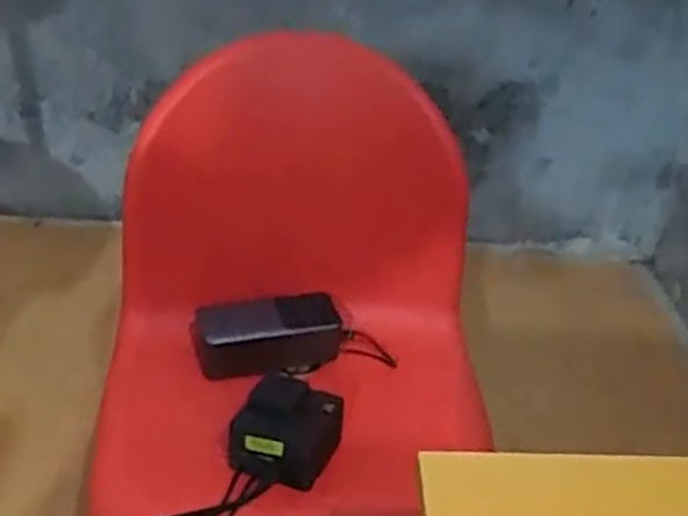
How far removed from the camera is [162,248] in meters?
0.83

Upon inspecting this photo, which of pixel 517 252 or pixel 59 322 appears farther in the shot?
pixel 517 252

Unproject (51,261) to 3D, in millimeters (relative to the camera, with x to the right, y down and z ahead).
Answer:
(-461, 6, 1346)

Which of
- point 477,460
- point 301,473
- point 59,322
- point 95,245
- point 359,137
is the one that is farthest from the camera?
point 95,245

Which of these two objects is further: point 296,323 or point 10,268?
point 10,268

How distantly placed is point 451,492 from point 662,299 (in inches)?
42.54

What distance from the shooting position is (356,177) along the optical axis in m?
0.78

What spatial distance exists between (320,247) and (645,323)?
2.546 feet

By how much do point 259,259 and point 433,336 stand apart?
193 mm

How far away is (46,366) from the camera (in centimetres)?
119.1

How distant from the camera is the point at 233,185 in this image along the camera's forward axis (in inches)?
32.13

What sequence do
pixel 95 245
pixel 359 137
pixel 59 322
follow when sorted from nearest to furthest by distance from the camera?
pixel 359 137 → pixel 59 322 → pixel 95 245

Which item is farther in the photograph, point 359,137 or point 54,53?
point 54,53

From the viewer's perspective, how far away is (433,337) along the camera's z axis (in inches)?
32.28

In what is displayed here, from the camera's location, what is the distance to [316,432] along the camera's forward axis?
661 millimetres

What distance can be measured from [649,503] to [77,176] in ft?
3.94

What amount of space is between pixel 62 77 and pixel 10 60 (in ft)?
0.38

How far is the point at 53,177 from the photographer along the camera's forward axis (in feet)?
4.74

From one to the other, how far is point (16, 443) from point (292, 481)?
58.6 centimetres

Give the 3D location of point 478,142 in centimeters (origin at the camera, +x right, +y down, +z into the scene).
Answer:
(23.3, -20.0, 144.4)

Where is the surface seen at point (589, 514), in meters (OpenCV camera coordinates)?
(0.127, 0.133, 0.424)

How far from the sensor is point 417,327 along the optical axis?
2.707 ft

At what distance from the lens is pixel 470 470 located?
0.45m
